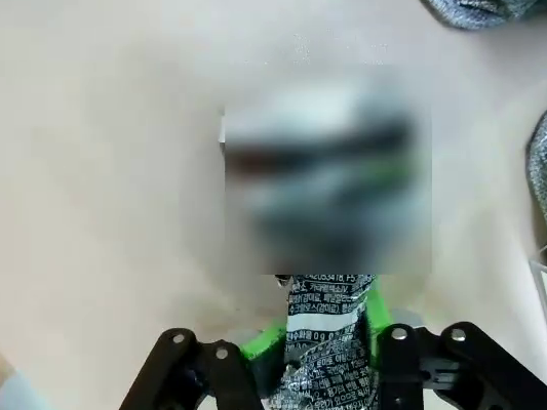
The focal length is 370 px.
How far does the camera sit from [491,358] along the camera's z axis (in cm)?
8.6

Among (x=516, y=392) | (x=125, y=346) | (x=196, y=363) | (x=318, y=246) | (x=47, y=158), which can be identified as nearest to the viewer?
(x=516, y=392)

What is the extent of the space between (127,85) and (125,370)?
15.3 centimetres

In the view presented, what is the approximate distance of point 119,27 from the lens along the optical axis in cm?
13.3

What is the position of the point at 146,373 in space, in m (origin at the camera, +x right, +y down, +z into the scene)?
(-0.036, 0.048, 0.095)

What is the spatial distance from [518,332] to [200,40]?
0.731 ft

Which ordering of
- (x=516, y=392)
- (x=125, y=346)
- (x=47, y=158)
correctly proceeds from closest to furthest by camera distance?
(x=516, y=392) < (x=47, y=158) < (x=125, y=346)

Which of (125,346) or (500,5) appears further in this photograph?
(125,346)

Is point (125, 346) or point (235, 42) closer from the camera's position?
point (235, 42)

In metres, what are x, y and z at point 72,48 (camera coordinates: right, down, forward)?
(-0.088, -0.068, 0.136)

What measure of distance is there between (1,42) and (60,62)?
41 millimetres

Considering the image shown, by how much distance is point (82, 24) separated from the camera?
132 millimetres

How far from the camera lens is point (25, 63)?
137mm

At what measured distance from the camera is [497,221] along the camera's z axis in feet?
0.502

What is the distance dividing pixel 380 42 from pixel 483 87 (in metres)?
0.050

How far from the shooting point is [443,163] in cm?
14.6

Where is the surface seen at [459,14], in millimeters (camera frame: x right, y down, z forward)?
(74, -75, 121)

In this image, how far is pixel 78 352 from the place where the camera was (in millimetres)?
185

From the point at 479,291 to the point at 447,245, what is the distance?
0.036 m

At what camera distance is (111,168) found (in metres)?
0.151

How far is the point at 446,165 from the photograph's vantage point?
0.146m

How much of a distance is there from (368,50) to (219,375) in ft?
0.414

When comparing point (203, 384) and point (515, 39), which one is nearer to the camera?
point (203, 384)
